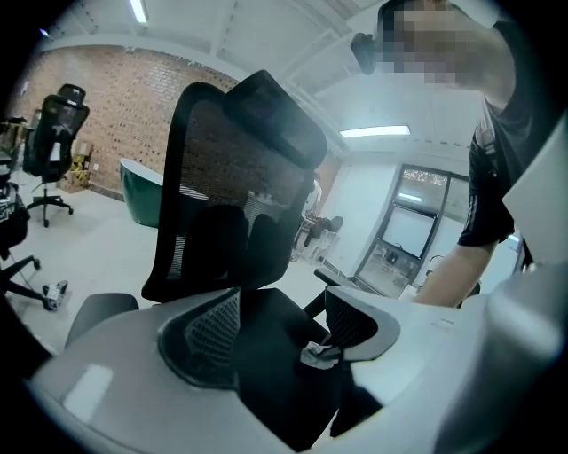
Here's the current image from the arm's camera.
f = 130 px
Guess how far the seat at pixel (266, 346) is from the lens. Report lengths in mm. A rough figure will do. -> approx. 289 mm
Which is further into the scene, point (289, 263) or point (278, 196)? -> point (289, 263)
Which is the more distant of point (374, 182) and point (265, 152)? -> point (374, 182)
What's the range from the camera to point (362, 164)? Report lengths in mm. A rough figure will do. -> approx. 2619 mm
